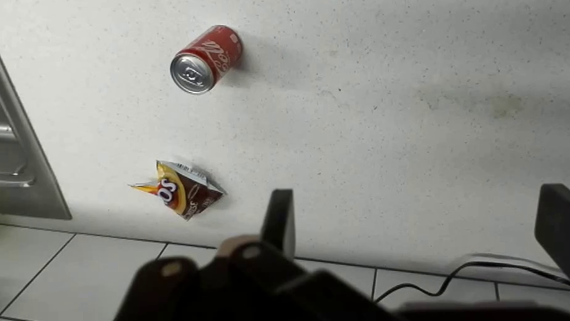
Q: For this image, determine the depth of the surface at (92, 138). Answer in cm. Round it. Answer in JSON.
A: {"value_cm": 81}
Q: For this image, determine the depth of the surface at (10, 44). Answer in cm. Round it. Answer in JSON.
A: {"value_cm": 75}
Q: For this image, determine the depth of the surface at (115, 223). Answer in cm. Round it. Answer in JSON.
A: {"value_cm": 92}
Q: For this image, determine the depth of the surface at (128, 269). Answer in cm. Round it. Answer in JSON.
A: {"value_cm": 86}
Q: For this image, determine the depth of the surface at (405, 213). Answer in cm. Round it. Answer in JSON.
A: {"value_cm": 71}
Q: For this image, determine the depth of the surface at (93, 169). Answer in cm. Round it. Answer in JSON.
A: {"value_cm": 85}
